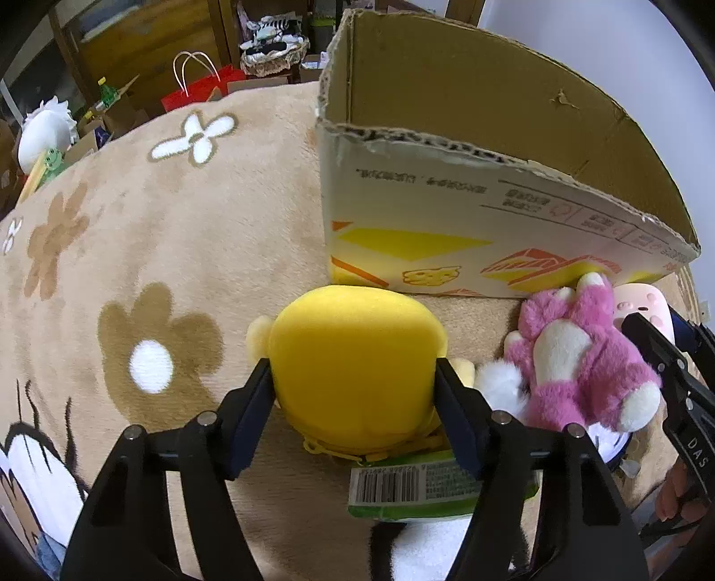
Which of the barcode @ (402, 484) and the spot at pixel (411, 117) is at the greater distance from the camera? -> From the camera's viewpoint, the farther of the barcode @ (402, 484) and the spot at pixel (411, 117) is the spot at pixel (411, 117).
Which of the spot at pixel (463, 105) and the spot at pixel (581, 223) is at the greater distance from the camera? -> From the camera's viewpoint, the farther of the spot at pixel (463, 105) and the spot at pixel (581, 223) is the spot at pixel (463, 105).
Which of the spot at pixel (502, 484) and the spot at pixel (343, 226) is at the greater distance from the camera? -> From the camera's viewpoint, the farther of the spot at pixel (502, 484) and the spot at pixel (343, 226) is the spot at pixel (343, 226).
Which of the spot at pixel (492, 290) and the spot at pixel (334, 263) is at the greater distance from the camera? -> From the camera's viewpoint, the farther of the spot at pixel (492, 290) and the spot at pixel (334, 263) is the spot at pixel (492, 290).
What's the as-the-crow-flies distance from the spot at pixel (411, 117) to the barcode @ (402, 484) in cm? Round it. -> Between the spot at pixel (411, 117) and the barcode @ (402, 484), the distance is 23 cm.
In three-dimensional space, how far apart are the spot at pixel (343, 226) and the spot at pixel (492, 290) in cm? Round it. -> The spot at pixel (492, 290) lies at a distance from the spot at pixel (343, 226) of about 10 cm.
